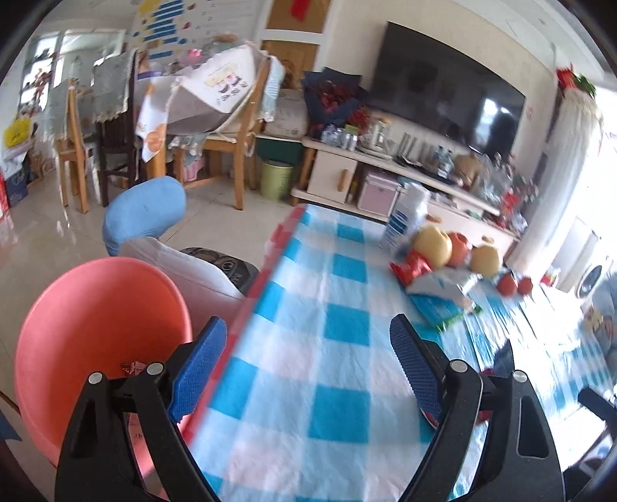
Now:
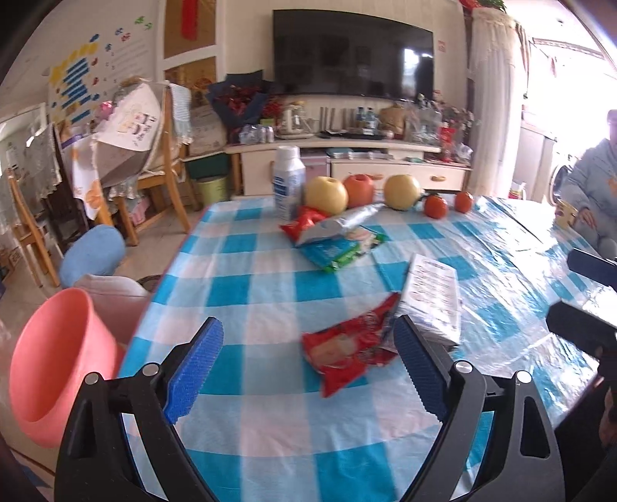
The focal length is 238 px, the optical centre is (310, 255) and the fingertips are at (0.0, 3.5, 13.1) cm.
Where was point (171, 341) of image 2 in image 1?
[286, 373]
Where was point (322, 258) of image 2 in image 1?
[433, 315]
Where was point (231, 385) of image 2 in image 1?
[359, 433]
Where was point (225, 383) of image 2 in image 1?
[351, 430]
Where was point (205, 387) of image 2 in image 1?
[329, 433]
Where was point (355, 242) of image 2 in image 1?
[461, 308]
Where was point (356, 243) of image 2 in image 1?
[462, 309]
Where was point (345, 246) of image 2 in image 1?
[453, 310]
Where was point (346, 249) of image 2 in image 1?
[454, 313]
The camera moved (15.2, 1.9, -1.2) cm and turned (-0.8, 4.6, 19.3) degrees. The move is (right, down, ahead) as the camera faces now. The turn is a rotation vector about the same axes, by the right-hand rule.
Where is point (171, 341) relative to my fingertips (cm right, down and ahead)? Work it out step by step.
Match in image 1: (286, 373)
Lens distortion: too large to triangulate
Depth ≈ 21.8 cm
Right of the camera ≈ -15.3 cm
Down from the camera ≈ 9.5 cm
Offset = (right, down, depth) − fingertips = (-15.3, 9.5, 21.8) − (0.0, 3.5, 13.1) = (-15.3, 6.0, 8.7) cm
Between the fingers? no
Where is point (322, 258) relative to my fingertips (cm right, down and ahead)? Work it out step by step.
Match in image 1: (433, 315)
Lens distortion: too large to triangulate
Depth ≈ 32.4 cm
Right of the camera = (x − centre x) × depth ÷ focal length = (322 − 310) × 32.4 ÷ 238 = 1.6 cm
Down from the camera = (y − centre y) × depth ÷ focal length = (258 − 255) × 32.4 ÷ 238 = 0.4 cm
Offset = (right, down, depth) − fingertips = (1.6, 0.4, 32.4) − (0.0, 3.5, 13.1) = (1.6, -3.1, 19.3) cm
Between the fingers? no
